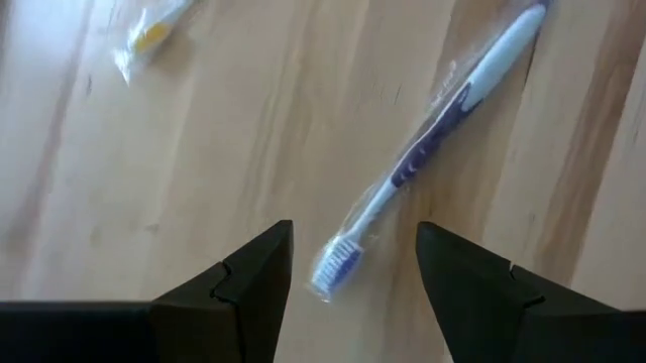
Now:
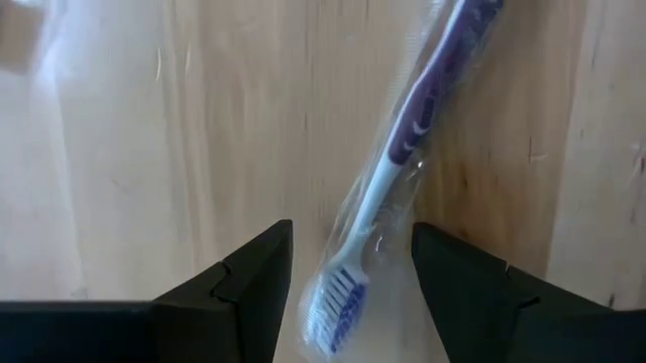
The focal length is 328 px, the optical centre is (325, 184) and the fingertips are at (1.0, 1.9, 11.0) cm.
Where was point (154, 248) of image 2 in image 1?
[220, 211]
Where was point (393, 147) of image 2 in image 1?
[394, 176]
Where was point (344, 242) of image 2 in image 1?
[352, 226]
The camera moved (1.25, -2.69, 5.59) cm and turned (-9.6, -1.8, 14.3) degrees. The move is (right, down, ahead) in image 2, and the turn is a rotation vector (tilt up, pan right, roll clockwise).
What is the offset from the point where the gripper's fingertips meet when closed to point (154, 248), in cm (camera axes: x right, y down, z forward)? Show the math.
Same point in image 1: (220, 211)
Lens distortion: small
Without the rotation = (220, 211) rotated by (9.6, 1.8, -14.3) degrees = (235, 180)
Shift in x = 235 - 154 = 81 px
Pixels from centre = 235 - 325 = -90 px
Depth = (focal length × move right - pixels from centre × move ahead) / shift = (328 × 1.25 - (-90) × 5.59) / 81 = (410 - (-503.1)) / 81 = 913.1 / 81 = 11.3 cm
Right of the camera = (x - centre x) × depth / focal length = (154 - 325) × 11.3 / 328 = -5.9 cm
Down from the camera = (y - centre y) × depth / focal length = (248 - 184) × 11.3 / 328 = 2.2 cm
From the fingertips = (right, down, depth) - fingertips = (-5.9, 2.2, 11.3) - (1.0, 1.9, 11.0) = (-6.9, 0.3, 0.3) cm
If I closed now, would that point be between the fingertips? no
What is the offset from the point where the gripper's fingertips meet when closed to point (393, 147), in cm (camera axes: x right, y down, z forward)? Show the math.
Same point in image 1: (394, 176)
Lens distortion: small
Without the rotation = (394, 176) rotated by (9.6, 1.8, -14.3) degrees = (395, 102)
Shift in y = 102 - 147 = -45 px
Pixels from centre = 102 - 184 = -82 px
Depth = (focal length × move down - pixels from centre × move ahead) / shift = (328 × (-2.69) - (-82) × 5.59) / (-45) = (-882.32 - (-458.38)) / (-45) = -423.94 / (-45) = 9.4 cm
Right of the camera = (x - centre x) × depth / focal length = (393 - 325) × 9.4 / 328 = 1.9 cm
Down from the camera = (y - centre y) × depth / focal length = (147 - 184) × 9.4 / 328 = -1.1 cm
From the fingertips = (right, down, depth) - fingertips = (1.9, -1.1, 9.4) - (1.0, 1.9, 11.0) = (0.9, -3.0, -1.6) cm
If I closed now, would that point be between the fingertips? no
